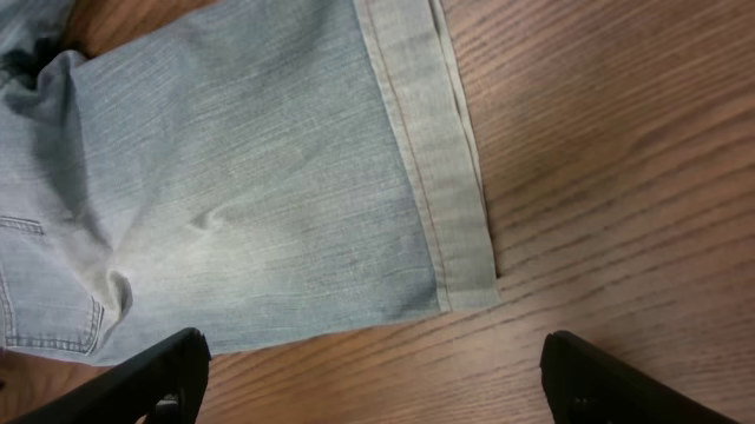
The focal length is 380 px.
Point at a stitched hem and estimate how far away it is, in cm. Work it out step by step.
Position in the image: (407, 41)
Opposite edges: (403, 158), (473, 139)
Size in pixels = √((473 − 403)² + (158 − 139)²) = 73 px
Physical size ≈ 3.8 cm
Distance from the camera = focal length × physical size ÷ size in pixels = 380 × 3.8 ÷ 73 = 19.8 cm
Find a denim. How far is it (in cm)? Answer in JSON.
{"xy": [210, 212], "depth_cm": 25.8}
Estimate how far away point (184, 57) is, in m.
0.230
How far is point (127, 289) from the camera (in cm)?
30.6
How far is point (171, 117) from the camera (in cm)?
24.5
